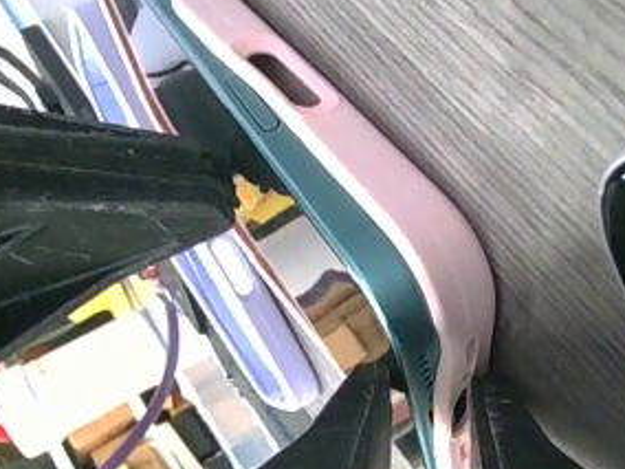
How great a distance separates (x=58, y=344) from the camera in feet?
2.905

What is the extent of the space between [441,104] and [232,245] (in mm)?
174

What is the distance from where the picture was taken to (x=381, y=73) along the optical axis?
0.424 feet

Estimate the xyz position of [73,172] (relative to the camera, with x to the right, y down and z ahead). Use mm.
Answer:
(-42, -11, 165)

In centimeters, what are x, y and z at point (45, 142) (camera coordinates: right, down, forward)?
(-4.7, -1.6, 16.5)

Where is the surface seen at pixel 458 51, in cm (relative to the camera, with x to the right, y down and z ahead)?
(1.8, -2.2, 10.6)

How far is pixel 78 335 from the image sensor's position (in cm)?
89.6

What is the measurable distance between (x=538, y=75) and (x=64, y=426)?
2.735 ft

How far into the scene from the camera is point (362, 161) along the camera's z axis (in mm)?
133

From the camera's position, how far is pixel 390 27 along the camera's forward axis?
120 millimetres

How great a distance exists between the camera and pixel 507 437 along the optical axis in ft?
0.335

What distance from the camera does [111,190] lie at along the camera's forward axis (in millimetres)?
166

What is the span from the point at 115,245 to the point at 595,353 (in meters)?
0.104

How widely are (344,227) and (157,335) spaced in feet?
2.562

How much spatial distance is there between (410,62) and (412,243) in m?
0.025

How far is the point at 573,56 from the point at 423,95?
3.7 centimetres

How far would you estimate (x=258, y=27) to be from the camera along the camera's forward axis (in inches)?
6.28

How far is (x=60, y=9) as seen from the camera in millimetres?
408
